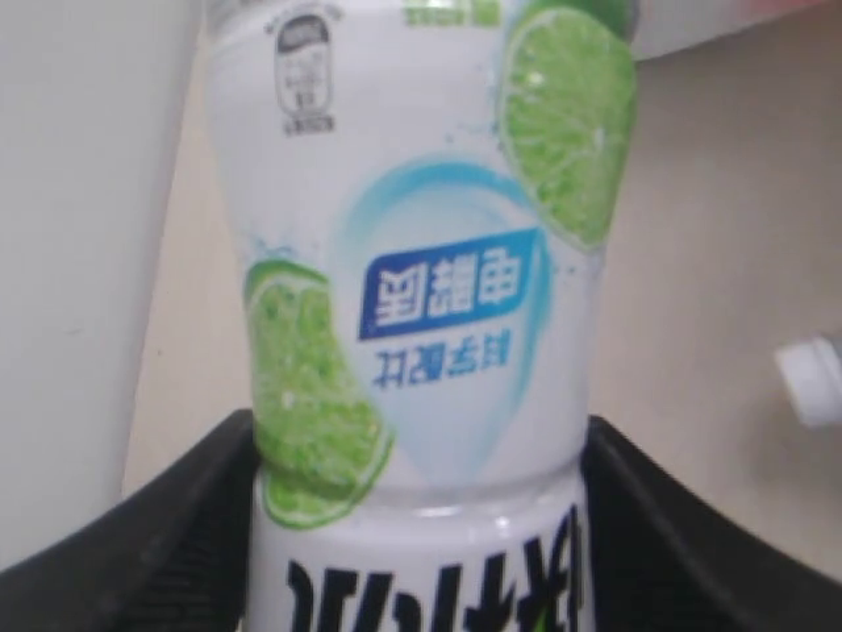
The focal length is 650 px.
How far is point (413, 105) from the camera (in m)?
0.080
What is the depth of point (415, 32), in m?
0.080
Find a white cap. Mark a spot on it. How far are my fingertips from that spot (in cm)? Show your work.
Where the fingertips would meet: at (427, 459), depth ≈ 12.0 cm
White cap: at (809, 379), depth ≈ 22.7 cm
Ahead = object depth - fingertip depth = 22.7 - 12.0 = 10.7 cm
Right of the fingertips ≈ 13.4 cm
Down from the fingertips ≈ 0.0 cm
Total distance = sqrt(ahead^2 + right^2 + down^2) = sqrt(10.7^2 + 13.4^2 + 0.0^2) = 17.1 cm
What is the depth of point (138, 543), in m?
0.074
